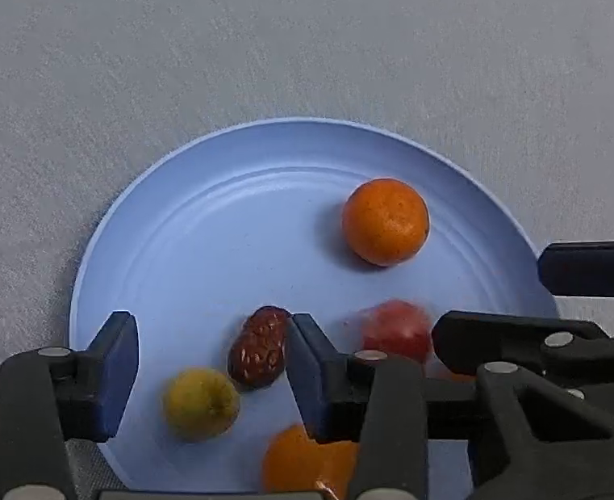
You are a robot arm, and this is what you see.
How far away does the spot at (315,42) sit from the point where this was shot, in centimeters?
~34.9 centimeters
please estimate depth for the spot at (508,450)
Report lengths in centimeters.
~7.5 centimeters
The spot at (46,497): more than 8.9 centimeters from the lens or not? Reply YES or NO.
NO
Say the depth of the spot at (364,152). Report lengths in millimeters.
~281 millimeters
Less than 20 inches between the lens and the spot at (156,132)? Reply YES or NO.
YES
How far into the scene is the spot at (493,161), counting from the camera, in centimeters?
~32.4 centimeters
